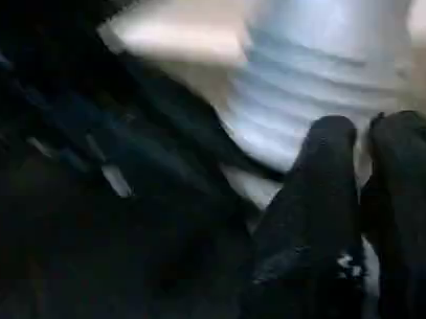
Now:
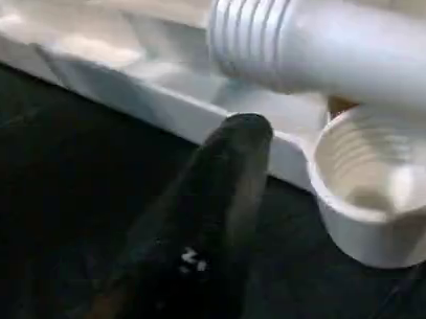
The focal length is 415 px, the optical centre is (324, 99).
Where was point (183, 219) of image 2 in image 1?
on the gripper
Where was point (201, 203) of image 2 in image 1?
on the gripper
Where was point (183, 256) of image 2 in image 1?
on the gripper
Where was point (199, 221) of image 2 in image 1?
on the gripper
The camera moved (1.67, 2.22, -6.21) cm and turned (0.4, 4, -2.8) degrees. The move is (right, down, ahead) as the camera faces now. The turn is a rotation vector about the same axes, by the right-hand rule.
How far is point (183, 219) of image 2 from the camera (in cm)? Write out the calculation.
Same point in image 1: it moves with the camera, so can't triangulate
Depth by eye ≈ 6.9 cm
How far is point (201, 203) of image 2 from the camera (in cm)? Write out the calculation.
Same point in image 1: it moves with the camera, so can't triangulate
Depth by eye ≈ 7.2 cm
